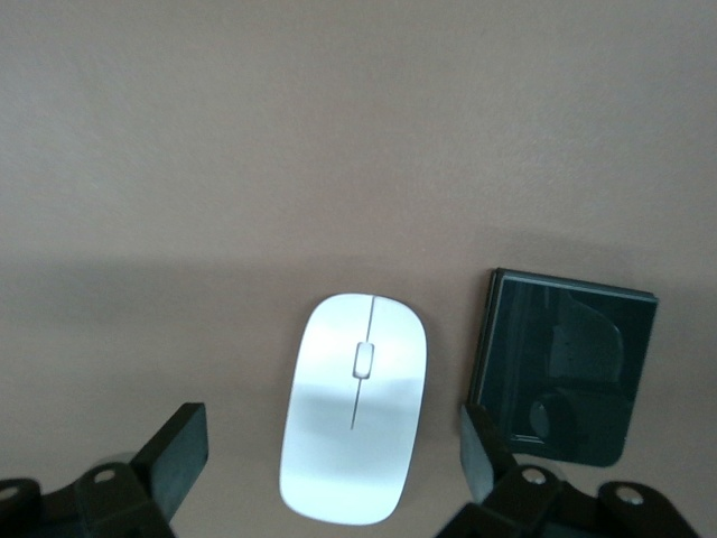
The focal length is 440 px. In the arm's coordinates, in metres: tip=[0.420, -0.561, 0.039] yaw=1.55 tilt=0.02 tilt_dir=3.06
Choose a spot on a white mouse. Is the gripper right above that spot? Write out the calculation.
White mouse: at (360, 376)
Spot straight below the gripper: (337, 418)
Gap right in the picture ≈ 0.010 m
Gap up in the picture ≈ 0.018 m
Picture right, in the arm's axes = (cos(yaw), sin(yaw)) = (cos(1.55), sin(1.55)) = (0.021, 1.000)
Picture up, in the arm's axes = (-sin(yaw), cos(yaw)) = (-1.000, 0.021)
Move = gap right * picture right + gap up * picture up = 0.010 * (0.021, 1.000) + 0.018 * (-1.000, 0.021) = (-0.018, 0.010) m
Goal = tip + move = (0.420, -0.561) + (-0.018, 0.010) = (0.402, -0.551) m
Length of the move = sqrt((-0.018)^2 + 0.010^2) = 0.021 m
Lined up (within 0.02 m)? 0.021 >= 0.02, so no
